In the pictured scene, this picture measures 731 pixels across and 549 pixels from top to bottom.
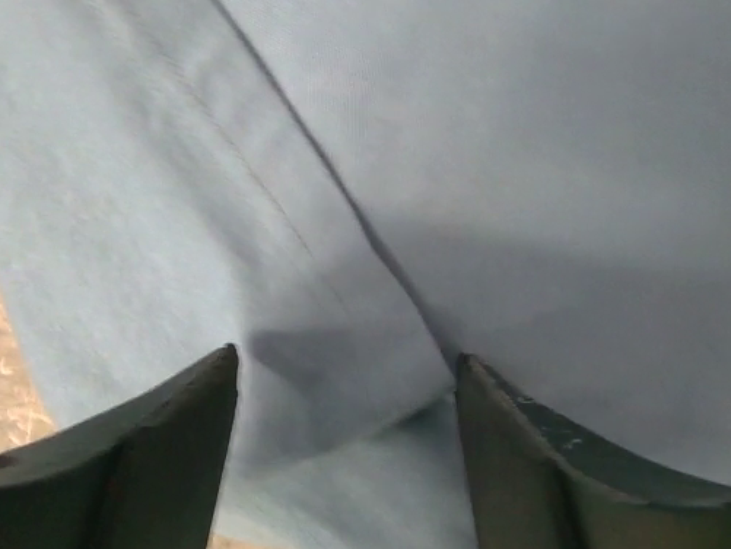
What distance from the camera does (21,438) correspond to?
223 millimetres

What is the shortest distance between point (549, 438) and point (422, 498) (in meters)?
0.100

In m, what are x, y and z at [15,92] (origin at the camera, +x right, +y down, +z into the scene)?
(-0.099, -0.051, 0.163)

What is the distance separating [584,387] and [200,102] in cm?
12.4

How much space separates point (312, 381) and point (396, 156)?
0.072m

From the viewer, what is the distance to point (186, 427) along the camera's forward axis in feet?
0.357

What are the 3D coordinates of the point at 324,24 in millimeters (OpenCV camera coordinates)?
(-9, -57, 132)

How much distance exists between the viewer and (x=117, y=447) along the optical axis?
3.25 inches

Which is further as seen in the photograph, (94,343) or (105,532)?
(94,343)

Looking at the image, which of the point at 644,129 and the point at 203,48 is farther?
the point at 203,48

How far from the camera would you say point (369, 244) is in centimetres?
14.9

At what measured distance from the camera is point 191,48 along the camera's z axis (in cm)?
14.4

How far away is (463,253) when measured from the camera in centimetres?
14.3

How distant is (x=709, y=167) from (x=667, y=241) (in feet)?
0.059

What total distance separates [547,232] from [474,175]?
22mm

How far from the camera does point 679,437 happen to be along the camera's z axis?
5.70 inches

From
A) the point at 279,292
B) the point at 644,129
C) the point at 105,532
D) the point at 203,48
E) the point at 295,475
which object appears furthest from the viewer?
the point at 295,475

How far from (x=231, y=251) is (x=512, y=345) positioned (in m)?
0.082

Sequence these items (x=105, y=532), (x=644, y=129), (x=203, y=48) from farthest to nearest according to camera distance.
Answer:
(x=203, y=48) > (x=644, y=129) > (x=105, y=532)

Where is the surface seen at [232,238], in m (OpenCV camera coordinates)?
(-0.037, -0.010, 0.161)

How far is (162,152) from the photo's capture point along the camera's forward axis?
0.514ft

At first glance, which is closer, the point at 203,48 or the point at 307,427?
the point at 203,48

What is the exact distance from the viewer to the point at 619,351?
141mm
